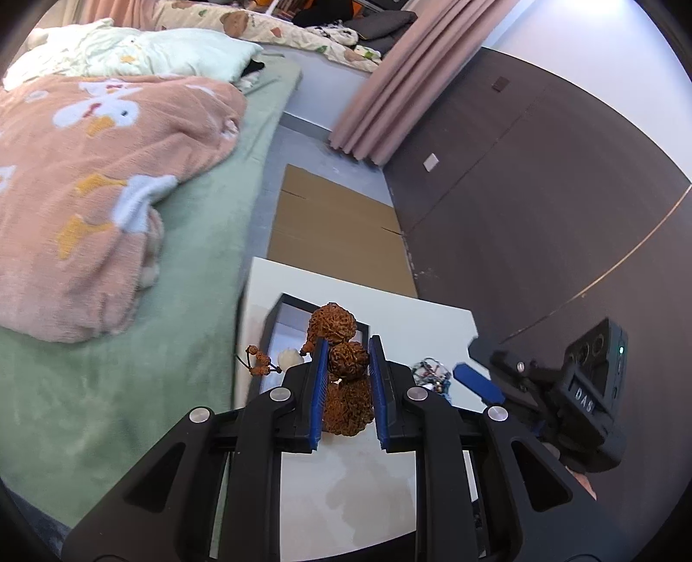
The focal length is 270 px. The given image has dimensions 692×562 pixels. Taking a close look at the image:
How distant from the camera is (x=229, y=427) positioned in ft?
0.223

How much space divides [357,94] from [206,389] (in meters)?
1.621

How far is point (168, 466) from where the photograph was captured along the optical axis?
0.046 metres

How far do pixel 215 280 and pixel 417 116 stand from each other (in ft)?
5.283

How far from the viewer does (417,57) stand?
1.054 m

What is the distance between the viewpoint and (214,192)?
1.197 feet

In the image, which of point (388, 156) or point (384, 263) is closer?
point (384, 263)

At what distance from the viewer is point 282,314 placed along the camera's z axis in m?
0.284

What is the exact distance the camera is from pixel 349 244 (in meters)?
1.171

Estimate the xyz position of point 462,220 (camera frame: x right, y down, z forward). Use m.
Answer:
(0.507, -0.248, 1.068)

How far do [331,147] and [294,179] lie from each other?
577 millimetres

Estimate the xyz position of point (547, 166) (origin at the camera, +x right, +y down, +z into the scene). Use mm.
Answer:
(742, -410, 706)

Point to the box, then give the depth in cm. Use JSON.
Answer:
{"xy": [302, 302], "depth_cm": 26.9}

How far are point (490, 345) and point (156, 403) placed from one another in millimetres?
286

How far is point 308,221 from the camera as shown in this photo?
112.9 cm

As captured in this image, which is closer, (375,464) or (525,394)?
(525,394)

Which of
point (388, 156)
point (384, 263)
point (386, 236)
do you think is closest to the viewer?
point (384, 263)

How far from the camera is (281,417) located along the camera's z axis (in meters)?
0.073
